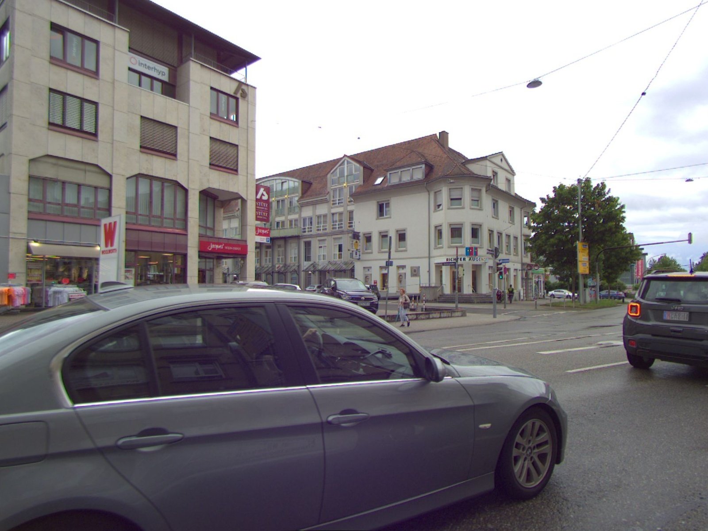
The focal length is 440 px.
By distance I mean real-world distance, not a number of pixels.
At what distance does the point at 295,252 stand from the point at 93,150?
34814 mm

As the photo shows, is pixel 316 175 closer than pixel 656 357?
No

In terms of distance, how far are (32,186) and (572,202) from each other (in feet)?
126

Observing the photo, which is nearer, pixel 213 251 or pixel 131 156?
pixel 131 156

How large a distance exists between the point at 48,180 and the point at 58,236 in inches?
103

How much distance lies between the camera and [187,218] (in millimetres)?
24999

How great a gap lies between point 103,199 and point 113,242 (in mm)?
10541

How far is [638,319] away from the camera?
730cm

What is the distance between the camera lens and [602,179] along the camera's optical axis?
38.1 meters

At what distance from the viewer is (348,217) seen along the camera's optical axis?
50749mm

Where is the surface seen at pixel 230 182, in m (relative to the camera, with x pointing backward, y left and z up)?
(-27.50, 7.91, 5.07)

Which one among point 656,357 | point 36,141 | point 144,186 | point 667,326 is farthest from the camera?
point 144,186

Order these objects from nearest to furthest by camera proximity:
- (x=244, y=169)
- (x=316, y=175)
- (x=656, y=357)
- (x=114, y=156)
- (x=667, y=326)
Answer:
(x=667, y=326)
(x=656, y=357)
(x=114, y=156)
(x=244, y=169)
(x=316, y=175)

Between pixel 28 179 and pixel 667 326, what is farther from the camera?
pixel 28 179

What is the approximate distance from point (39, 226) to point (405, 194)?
32028 millimetres

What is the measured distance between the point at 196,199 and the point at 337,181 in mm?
27331

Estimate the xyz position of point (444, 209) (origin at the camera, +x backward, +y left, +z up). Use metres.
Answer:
(-40.55, -8.32, 4.94)

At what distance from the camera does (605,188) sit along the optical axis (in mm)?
38293

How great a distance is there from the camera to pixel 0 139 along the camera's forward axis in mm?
19059

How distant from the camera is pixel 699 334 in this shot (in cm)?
663

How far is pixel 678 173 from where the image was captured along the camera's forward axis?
3467cm

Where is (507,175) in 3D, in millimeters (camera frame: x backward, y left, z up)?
(-50145, -17303, 9723)

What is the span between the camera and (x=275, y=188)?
58.0 metres
